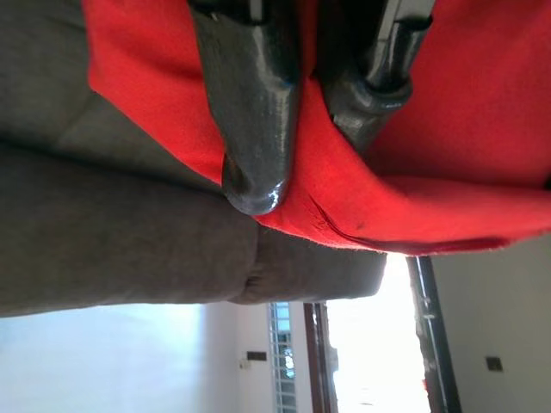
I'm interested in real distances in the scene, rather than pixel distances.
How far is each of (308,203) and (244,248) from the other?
67.9cm

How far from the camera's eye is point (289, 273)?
2.773 ft

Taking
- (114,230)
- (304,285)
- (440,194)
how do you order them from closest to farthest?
(440,194) → (114,230) → (304,285)

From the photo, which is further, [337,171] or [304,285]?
[304,285]

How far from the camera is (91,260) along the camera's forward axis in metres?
0.483

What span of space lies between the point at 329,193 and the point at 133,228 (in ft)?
1.683

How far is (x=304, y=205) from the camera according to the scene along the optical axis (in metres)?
0.076

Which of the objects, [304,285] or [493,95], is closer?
[493,95]

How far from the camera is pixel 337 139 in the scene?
6.0cm

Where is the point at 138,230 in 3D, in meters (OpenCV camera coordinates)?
(-0.218, 0.037, 0.530)

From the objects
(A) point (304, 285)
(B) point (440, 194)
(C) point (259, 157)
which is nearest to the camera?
(C) point (259, 157)

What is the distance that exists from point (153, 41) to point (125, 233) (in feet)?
1.595

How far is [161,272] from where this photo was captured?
581mm

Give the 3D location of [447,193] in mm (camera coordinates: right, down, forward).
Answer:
(42, -3, 84)

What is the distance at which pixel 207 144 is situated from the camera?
0.096 m

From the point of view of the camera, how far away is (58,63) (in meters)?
0.433

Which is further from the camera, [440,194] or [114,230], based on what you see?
[114,230]

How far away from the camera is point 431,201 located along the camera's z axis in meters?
0.080

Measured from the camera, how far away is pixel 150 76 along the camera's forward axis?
8.6 centimetres

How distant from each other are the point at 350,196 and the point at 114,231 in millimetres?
504

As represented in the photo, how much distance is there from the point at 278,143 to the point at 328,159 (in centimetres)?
1.1

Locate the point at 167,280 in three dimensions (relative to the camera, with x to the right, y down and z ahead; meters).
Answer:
(-0.195, 0.130, 0.600)
